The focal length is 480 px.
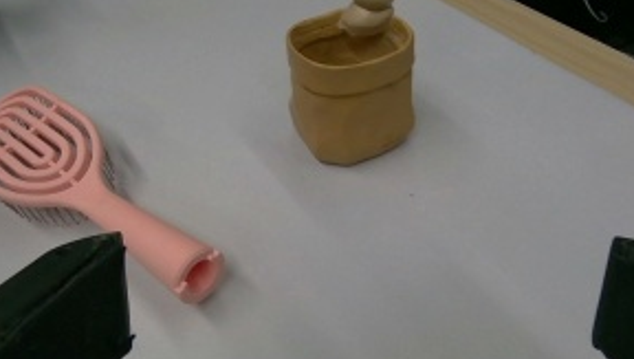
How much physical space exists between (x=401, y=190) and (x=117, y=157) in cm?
19.5

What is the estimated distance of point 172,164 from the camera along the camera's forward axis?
0.33 metres

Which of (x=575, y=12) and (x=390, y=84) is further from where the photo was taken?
(x=575, y=12)

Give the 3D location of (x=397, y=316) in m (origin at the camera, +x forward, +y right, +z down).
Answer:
(0.247, 0.042, 0.072)

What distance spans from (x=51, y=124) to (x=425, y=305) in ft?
0.85

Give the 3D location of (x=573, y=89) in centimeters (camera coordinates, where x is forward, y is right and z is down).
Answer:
(38.1, 20.1, -7.0)

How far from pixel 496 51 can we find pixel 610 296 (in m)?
0.38

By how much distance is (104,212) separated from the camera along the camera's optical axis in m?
0.26

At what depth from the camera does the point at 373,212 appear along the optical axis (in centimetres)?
29.6

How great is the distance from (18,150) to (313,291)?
0.659 feet

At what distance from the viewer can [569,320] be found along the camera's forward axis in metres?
0.24

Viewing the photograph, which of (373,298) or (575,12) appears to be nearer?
(373,298)

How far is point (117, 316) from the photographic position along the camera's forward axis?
82 millimetres

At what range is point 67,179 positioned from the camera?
281 millimetres

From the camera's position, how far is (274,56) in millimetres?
415

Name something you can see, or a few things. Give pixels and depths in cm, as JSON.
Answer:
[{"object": "hairbrush", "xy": [69, 175], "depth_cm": 28.3}]

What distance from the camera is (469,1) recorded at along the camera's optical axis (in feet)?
1.72

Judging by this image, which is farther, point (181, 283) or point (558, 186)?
point (558, 186)
